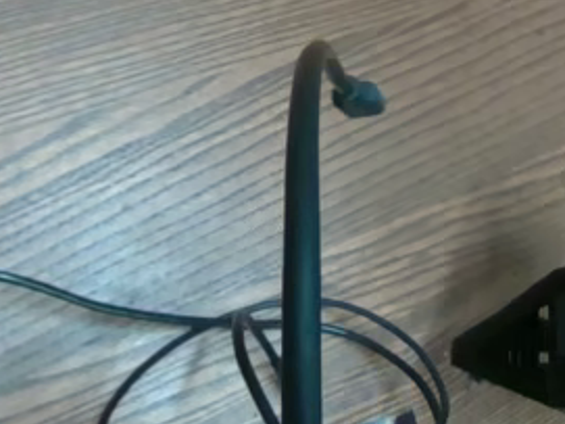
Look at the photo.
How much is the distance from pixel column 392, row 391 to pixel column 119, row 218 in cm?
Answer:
Roughly 18.3 centimetres
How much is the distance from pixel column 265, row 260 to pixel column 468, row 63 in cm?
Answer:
Roughly 19.9 centimetres
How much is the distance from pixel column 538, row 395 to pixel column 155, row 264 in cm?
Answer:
Roughly 20.5 centimetres
